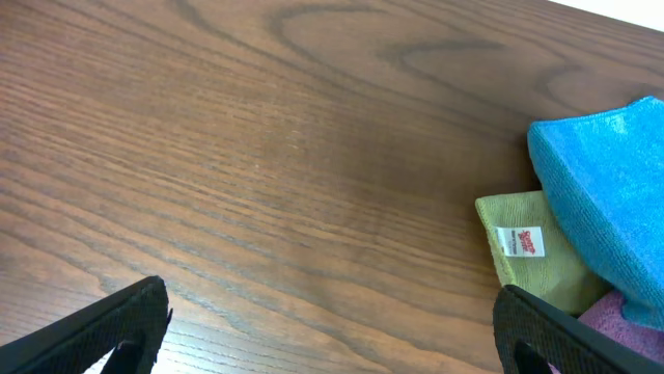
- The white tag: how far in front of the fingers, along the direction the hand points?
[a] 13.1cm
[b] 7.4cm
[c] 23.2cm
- a
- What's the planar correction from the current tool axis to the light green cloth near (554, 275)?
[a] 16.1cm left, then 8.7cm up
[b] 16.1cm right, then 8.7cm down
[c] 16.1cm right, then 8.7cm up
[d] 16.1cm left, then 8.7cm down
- b
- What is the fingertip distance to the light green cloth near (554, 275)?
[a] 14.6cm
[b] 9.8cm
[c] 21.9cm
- c
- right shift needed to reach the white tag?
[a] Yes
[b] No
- a
